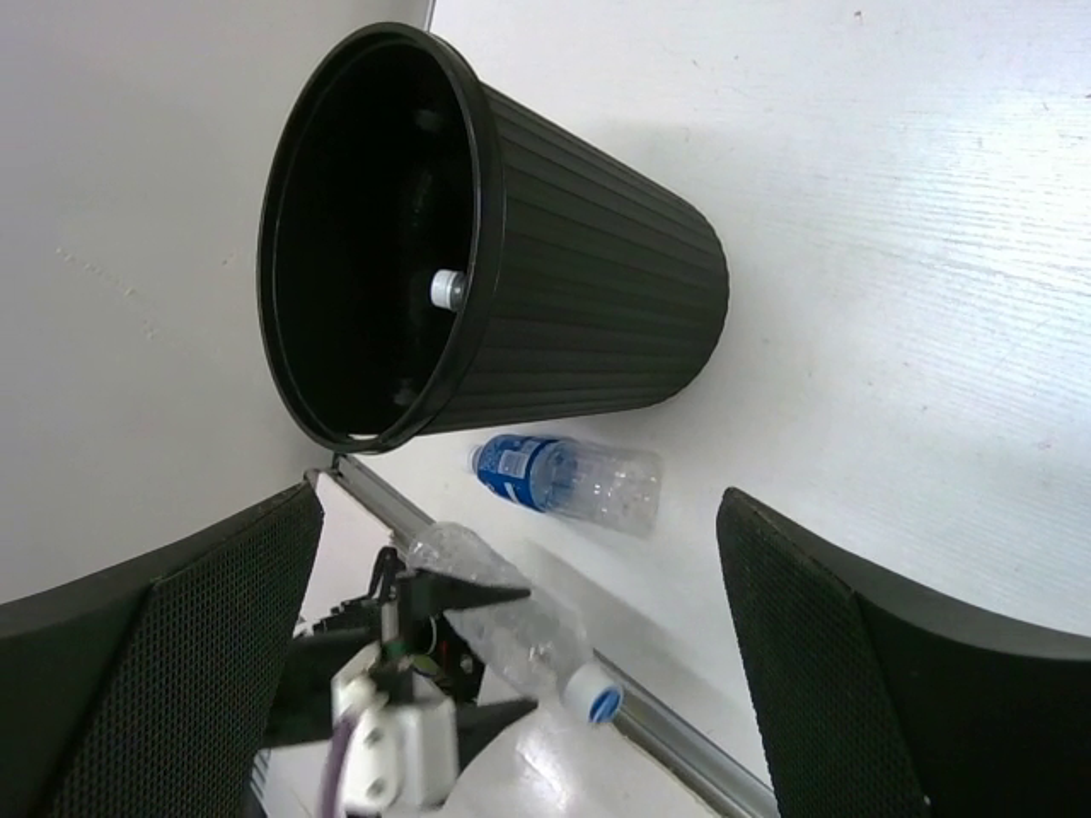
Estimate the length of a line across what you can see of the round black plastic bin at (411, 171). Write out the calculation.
Real size ≈ 29.9 cm
Edge pixels: (271, 169), (632, 408)
Apparent size = sqrt((632 - 271)^2 + (408 - 169)^2) = 433 px
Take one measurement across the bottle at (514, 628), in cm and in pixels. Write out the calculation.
Real size ≈ 6.5 cm
Edge pixels: (485, 662), (545, 593)
Apparent size = sqrt((545 - 485)^2 + (662 - 593)^2) = 91 px
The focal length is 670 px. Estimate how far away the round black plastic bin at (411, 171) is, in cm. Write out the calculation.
Depth = focal length * real size / apparent size = 670 * 29.9 / 433 = 46.3 cm
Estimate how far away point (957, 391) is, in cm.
40.3
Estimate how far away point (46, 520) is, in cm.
73.6
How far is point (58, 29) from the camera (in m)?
0.606
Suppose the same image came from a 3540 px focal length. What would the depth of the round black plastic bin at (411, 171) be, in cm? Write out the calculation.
Depth = focal length * real size / apparent size = 3540 * 29.9 / 433 = 244.4 cm
